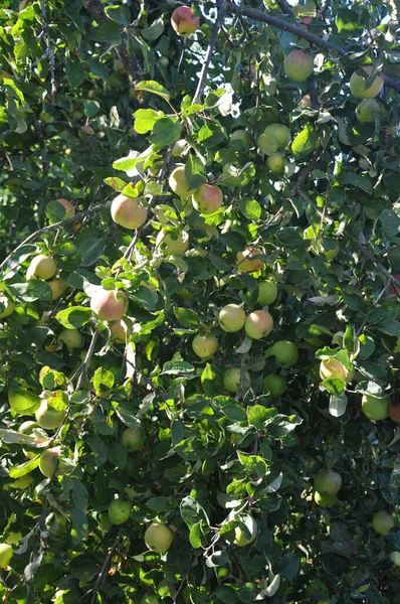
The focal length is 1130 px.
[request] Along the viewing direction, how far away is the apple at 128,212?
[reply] 199.1 cm.
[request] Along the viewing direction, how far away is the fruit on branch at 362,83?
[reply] 222.5 cm.
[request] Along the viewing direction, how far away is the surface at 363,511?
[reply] 262.8 cm.
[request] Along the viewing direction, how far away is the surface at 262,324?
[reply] 223.9 cm.
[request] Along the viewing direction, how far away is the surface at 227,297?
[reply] 242.6 cm.
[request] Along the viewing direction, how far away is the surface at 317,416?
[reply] 248.8 cm.
